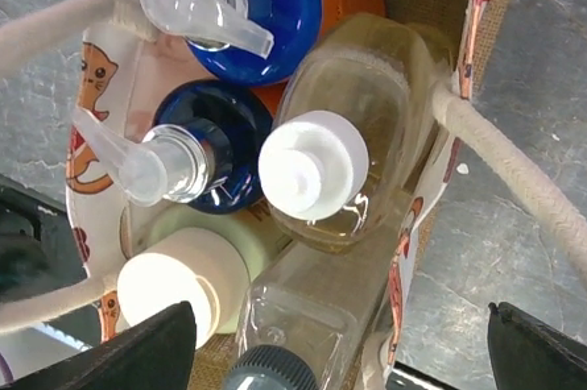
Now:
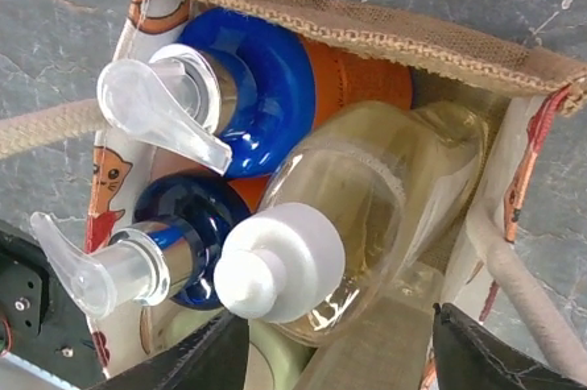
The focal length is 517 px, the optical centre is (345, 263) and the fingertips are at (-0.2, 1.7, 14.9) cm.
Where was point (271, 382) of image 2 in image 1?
[247, 279]
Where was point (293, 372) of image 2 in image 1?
[268, 270]
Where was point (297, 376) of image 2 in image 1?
[270, 265]
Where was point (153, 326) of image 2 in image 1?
[133, 233]
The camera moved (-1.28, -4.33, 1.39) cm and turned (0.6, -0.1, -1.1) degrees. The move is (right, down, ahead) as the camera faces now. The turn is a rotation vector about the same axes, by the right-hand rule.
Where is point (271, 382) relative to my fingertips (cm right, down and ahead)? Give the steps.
Same point in image 1: (247, 279)
Lens distortion: small
Corrected for the turn = (247, 279) rotated by (-0.6, 0.1, 1.1) degrees = (248, 283)
Shift in y = 283 − 382 = -99 px
Pixels from centre = 283 − 263 = 20 px
Depth = (focal length × move down − pixels from centre × move ahead) / shift = (517 × (-4.33) − 20 × 1.39) / (-99) = (-2238.61 − 27.8) / (-99) = -2266.41 / (-99) = 22.9 cm
Right of the camera = (x − centre x) × depth / focal length = (271 − 345) × 22.9 / 517 = -3.3 cm
Down from the camera = (y − centre y) × depth / focal length = (382 − 263) × 22.9 / 517 = 5.3 cm
From the fingertips = (right, down, depth) − fingertips = (-3.3, 5.3, 22.9) − (-0.2, 1.7, 14.9) = (-3.1, 3.6, 8.0) cm
If I closed now, would that point be between the fingertips? no
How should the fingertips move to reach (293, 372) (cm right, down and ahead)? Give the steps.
Same point in image 1: (268, 270)
Lens distortion: small
Corrected for the turn = (268, 270) rotated by (-0.6, 0.1, 1.1) degrees = (269, 274)
Shift in y = 274 − 372 = -98 px
Pixels from centre = 274 − 263 = 11 px
Depth = (focal length × move down − pixels from centre × move ahead) / shift = (517 × (-4.33) − 11 × 1.39) / (-98) = (-2238.61 − 15.29) / (-98) = -2253.9 / (-98) = 23.0 cm
Right of the camera = (x − centre x) × depth / focal length = (293 − 345) × 23.0 / 517 = -2.3 cm
Down from the camera = (y − centre y) × depth / focal length = (372 − 263) × 23.0 / 517 = 4.8 cm
From the fingertips = (right, down, depth) − fingertips = (-2.3, 4.8, 23.0) − (-0.2, 1.7, 14.9) = (-2.1, 3.1, 8.1) cm
If I closed now, would that point be between the fingertips? no
